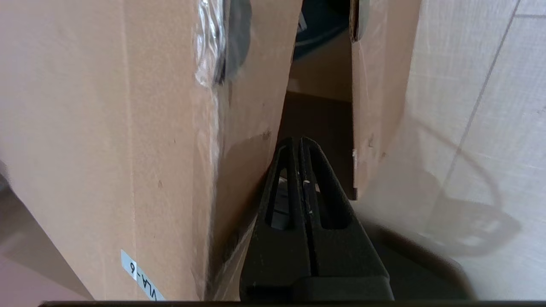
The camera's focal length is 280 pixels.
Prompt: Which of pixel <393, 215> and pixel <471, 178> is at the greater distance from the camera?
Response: pixel <393, 215>

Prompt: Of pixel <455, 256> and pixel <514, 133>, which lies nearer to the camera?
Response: pixel <514, 133>

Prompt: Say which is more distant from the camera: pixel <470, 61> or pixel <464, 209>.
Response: pixel <464, 209>

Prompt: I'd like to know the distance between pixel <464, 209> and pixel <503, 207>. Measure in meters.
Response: 0.039

